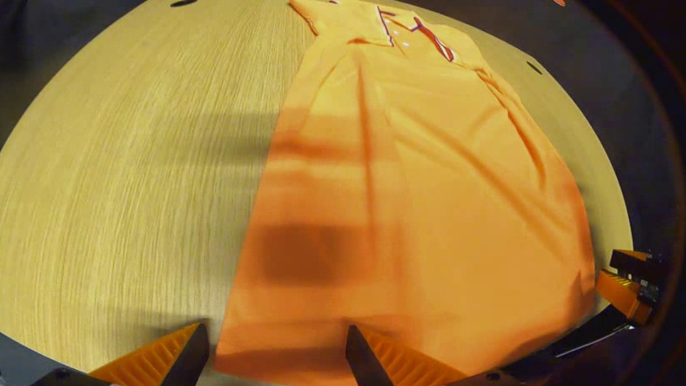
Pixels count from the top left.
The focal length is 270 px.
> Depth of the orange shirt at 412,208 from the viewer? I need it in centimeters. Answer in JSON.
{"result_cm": 18.6}
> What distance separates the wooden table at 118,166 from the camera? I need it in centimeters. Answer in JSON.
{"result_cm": 14.9}
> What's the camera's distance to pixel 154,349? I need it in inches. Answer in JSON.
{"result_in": 3.2}
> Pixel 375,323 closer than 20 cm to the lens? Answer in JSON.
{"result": true}
